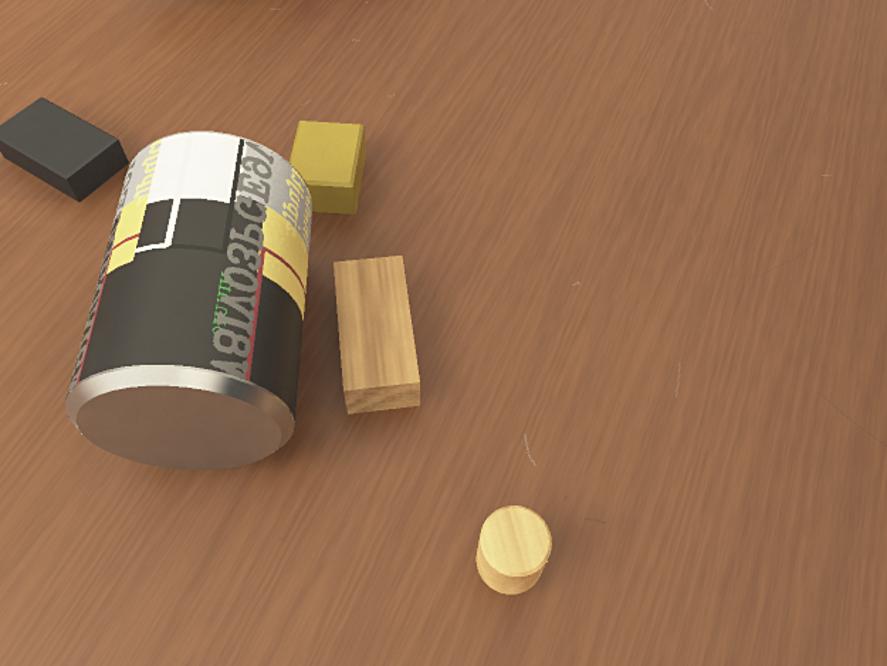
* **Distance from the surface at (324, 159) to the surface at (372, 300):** 3.2 inches
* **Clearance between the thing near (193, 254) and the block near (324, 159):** 0.8 inches
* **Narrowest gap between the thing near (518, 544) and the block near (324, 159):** 6.4 inches
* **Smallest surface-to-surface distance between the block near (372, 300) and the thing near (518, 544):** 2.3 inches
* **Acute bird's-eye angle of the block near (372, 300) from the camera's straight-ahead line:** 10 deg
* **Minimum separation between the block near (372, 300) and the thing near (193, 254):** 0.4 inches
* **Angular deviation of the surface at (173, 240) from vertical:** 89 deg
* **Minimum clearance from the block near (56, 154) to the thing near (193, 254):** 2.1 inches
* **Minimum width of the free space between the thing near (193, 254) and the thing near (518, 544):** 2.9 inches
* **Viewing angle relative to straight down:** 33 deg
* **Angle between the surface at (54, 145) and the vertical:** 90 deg
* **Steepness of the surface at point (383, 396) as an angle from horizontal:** 90 deg
